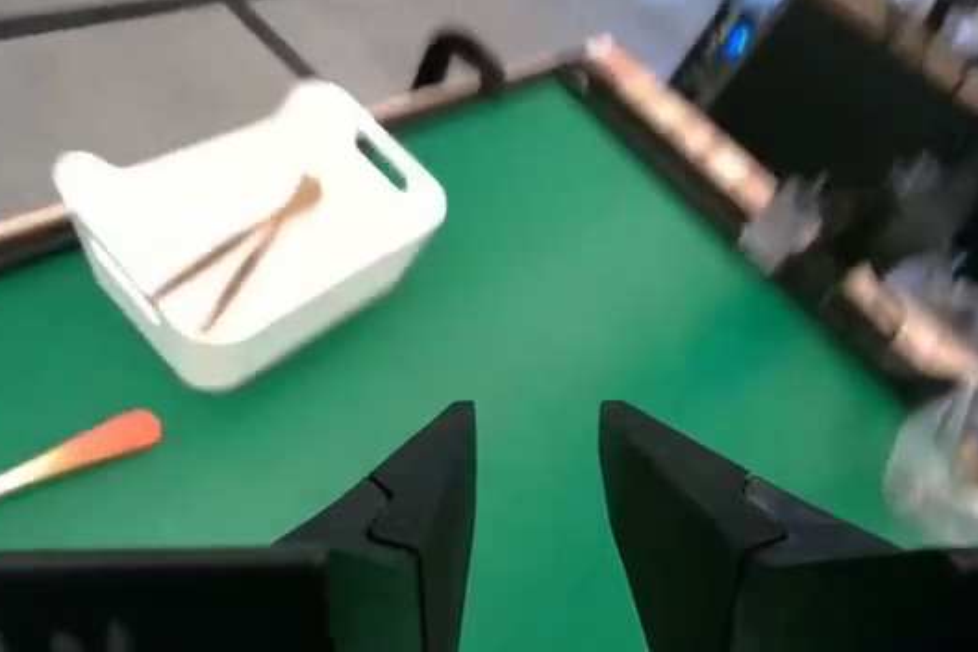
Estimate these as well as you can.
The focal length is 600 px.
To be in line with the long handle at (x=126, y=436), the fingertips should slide twenty-one centimetres left.
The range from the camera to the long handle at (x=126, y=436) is thirty-three centimetres.
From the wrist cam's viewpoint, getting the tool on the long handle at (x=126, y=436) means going down.
